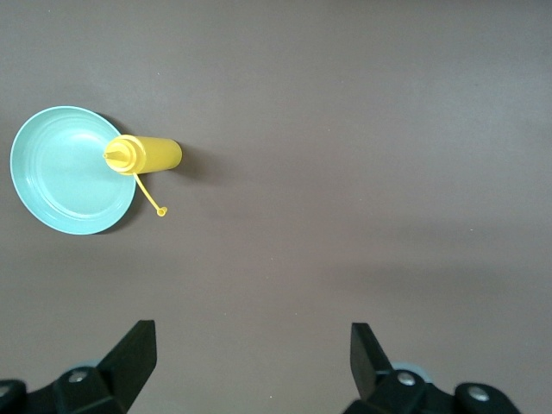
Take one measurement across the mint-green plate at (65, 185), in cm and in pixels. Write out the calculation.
True size ≈ 19.8 cm
Edges: (50, 107), (90, 232)
Size in pixels = √((90 − 50)² + (232 − 107)²) = 131 px
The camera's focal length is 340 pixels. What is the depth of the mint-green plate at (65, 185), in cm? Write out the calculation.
Distance = focal length × true size / size in pixels = 340 × 19.8 / 131 = 51.4 cm
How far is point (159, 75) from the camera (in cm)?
50.4
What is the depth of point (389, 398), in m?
0.095
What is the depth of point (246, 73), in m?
0.497
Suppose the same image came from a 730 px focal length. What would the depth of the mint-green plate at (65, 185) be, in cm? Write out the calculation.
Distance = focal length × true size / size in pixels = 730 × 19.8 / 131 = 110.3 cm
